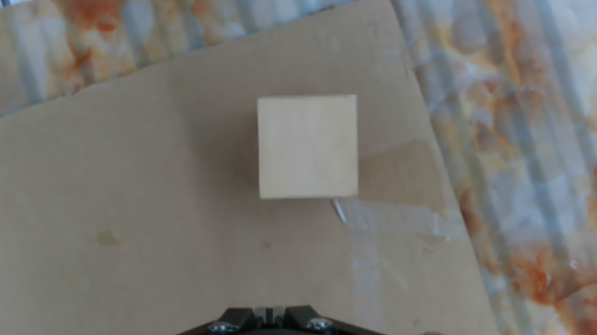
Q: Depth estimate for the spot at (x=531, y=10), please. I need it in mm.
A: 409 millimetres.
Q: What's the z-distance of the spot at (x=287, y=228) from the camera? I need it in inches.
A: 15.6 inches.
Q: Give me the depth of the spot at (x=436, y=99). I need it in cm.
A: 40.7 centimetres.
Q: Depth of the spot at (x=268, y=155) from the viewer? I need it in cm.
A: 33.5 centimetres.
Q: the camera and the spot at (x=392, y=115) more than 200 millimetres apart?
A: Yes.
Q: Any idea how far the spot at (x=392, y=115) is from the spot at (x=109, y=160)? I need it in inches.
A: 7.9 inches.
